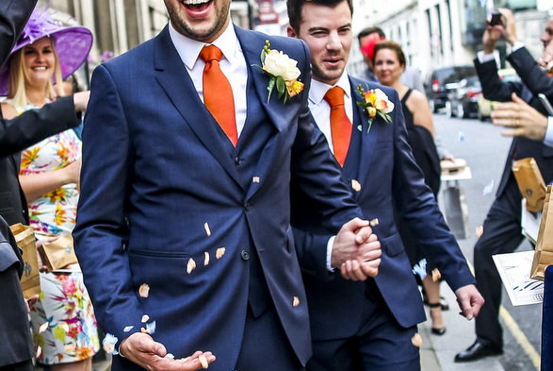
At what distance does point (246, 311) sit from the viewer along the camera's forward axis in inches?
113

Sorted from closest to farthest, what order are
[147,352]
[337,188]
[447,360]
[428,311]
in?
[147,352]
[337,188]
[447,360]
[428,311]

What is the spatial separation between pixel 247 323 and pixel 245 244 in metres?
0.27

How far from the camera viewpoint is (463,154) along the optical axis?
20269 mm

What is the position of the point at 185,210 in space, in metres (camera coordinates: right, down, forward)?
(-0.31, 0.08, 2.81)

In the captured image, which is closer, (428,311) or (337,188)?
(337,188)

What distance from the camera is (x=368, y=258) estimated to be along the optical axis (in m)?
3.07

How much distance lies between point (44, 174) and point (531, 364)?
385cm

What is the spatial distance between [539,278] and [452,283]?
88 cm

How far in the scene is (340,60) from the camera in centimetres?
392

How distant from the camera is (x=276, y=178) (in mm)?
2963

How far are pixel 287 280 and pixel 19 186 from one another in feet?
6.20

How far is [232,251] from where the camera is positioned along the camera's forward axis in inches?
111

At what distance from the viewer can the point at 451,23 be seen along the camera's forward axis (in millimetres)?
58945

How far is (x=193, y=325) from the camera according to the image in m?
2.76

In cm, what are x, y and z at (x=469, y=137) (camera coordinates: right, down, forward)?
(558, -142, 2495)

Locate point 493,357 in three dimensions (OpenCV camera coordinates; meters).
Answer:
(1.62, 1.28, 6.62)

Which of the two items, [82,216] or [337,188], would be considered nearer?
[82,216]

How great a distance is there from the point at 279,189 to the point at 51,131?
1.08 metres

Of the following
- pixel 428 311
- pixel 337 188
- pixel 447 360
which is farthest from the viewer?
pixel 428 311

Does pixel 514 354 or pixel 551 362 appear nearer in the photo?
pixel 551 362

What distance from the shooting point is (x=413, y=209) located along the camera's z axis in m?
3.98

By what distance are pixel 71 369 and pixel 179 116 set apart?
7.20ft
